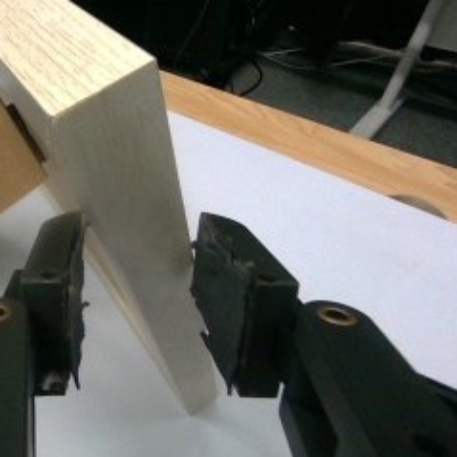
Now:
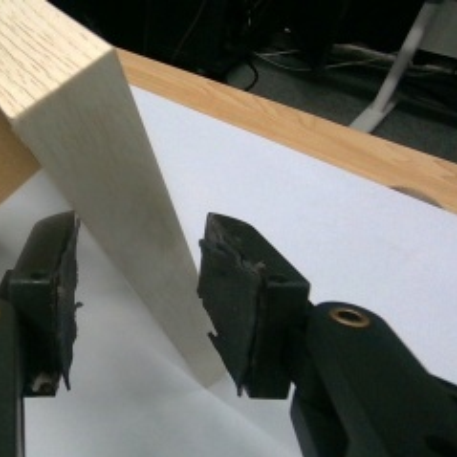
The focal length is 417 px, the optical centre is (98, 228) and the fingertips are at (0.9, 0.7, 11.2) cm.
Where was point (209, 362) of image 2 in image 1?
[197, 388]
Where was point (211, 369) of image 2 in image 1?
[198, 397]
